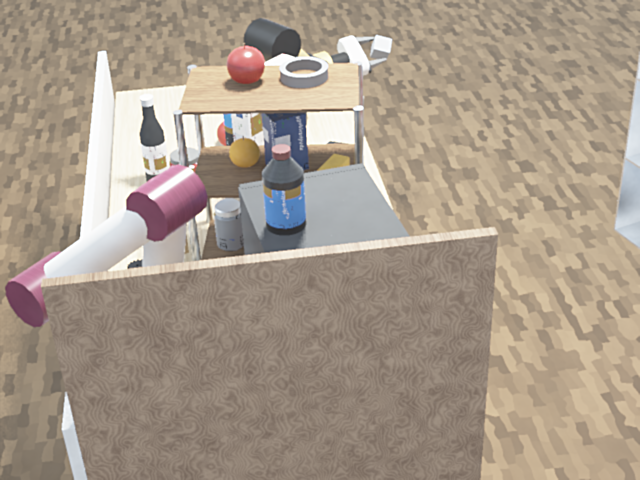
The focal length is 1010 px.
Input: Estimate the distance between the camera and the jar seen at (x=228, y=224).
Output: It's roughly 2.15 m from the lens.
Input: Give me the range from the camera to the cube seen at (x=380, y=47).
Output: 2.83 m from the camera.
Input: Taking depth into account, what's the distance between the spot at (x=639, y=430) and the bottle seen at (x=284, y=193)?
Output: The distance is about 1.38 m.
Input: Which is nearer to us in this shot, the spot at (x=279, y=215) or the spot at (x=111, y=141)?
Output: The closer one is the spot at (x=279, y=215).
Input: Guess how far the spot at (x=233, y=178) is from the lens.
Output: It's about 2.09 m away.
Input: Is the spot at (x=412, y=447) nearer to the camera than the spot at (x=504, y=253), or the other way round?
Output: The spot at (x=412, y=447) is in front.
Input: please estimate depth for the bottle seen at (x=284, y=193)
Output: The bottle seen at (x=284, y=193) sits about 1.66 m away.
